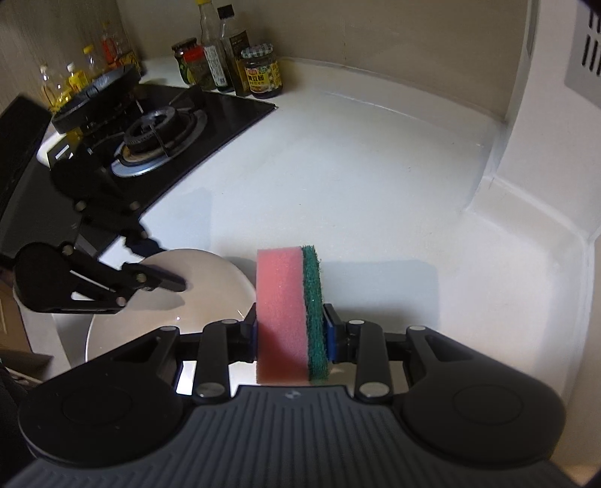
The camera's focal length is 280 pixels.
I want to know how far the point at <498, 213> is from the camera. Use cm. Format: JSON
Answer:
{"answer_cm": 24.8}
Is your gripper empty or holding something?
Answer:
Holding something
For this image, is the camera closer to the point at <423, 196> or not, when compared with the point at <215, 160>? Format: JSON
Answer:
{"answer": true}
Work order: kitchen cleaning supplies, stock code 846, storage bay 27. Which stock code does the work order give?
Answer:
Stock code 846
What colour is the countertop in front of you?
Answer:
The countertop is white.
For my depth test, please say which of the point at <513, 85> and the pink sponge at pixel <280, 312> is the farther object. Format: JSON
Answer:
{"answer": "point at <513, 85>"}
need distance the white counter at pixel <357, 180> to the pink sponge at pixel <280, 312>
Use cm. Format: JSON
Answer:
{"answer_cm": 24.6}
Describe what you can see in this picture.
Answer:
A gripper holds a pink and green sponge above a white kitchen counter, with a round white dish, a second black gripper, a gas hob and several bottles and jars nearby.
